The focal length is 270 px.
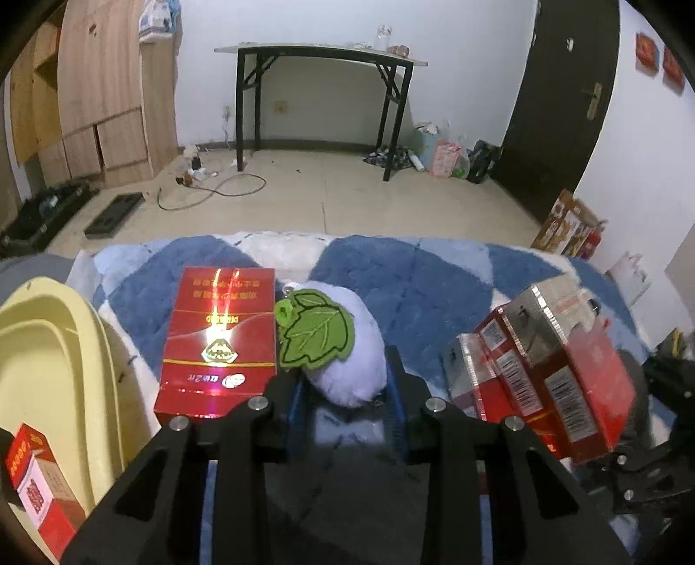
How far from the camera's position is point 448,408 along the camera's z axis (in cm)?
7.3

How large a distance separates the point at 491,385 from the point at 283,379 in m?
0.094

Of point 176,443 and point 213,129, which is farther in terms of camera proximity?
point 213,129

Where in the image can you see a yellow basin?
[57,361]

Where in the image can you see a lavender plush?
(348, 370)

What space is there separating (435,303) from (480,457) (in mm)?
116

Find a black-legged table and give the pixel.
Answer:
(322, 52)

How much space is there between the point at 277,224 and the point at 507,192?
5.768ft

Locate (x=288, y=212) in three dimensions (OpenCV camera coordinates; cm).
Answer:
(-24.5, -34.2, 112.1)

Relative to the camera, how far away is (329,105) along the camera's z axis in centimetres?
145.3

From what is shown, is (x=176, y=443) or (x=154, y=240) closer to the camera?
(x=176, y=443)

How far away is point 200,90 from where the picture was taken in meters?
1.194

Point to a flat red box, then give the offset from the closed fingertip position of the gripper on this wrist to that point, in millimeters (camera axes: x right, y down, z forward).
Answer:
[220, 339], offset (-56, -13, -20)

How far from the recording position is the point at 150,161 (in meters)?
1.138

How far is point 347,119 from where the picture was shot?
5.050 ft

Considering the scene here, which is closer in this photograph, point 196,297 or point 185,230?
point 196,297

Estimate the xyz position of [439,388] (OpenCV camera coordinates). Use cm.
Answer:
(5.2, 5.4, 13.3)

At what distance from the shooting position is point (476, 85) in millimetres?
1276

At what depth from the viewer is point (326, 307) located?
106mm

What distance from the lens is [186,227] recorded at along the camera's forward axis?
0.959 metres

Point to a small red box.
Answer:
(39, 478)

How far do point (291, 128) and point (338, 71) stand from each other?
1.686ft
